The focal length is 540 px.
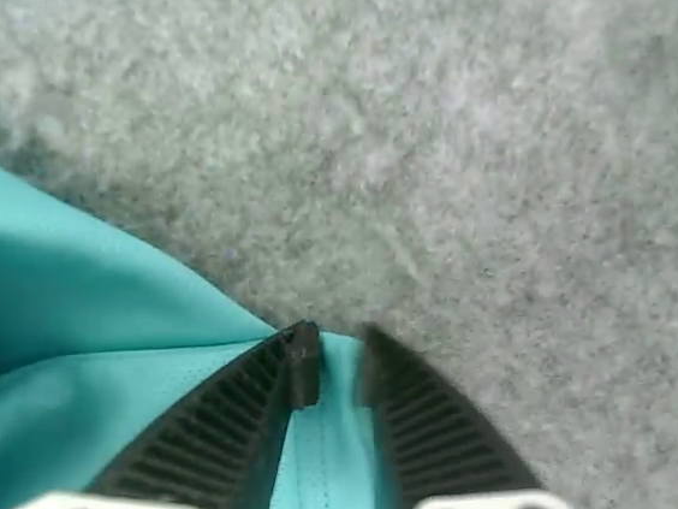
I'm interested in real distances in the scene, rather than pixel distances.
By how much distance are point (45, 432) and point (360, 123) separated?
92 millimetres

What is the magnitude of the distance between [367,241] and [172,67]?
5.3 cm

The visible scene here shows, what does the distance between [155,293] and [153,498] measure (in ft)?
0.133

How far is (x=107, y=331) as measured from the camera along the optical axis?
0.113 m

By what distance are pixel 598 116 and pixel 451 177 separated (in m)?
0.033

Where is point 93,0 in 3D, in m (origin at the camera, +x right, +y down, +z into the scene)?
(-0.047, -0.049, 0.106)

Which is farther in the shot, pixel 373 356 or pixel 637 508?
pixel 637 508

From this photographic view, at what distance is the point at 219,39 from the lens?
10.8 centimetres

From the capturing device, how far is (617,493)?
136 millimetres

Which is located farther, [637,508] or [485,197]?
[637,508]

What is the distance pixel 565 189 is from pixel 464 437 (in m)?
0.059

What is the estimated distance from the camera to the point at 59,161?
0.113m

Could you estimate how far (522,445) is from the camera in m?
0.133

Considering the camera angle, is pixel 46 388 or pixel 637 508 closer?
pixel 46 388

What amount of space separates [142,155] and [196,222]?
1.7 cm

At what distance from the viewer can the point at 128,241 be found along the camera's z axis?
105mm

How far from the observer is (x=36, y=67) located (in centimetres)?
10.8

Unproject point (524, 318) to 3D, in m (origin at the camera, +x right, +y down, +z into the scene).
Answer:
(0.043, 0.015, 0.124)

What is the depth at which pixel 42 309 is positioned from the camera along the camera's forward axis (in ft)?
0.353

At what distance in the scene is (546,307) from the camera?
0.123 meters

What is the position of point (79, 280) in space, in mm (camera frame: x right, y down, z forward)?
(-49, 5, 104)
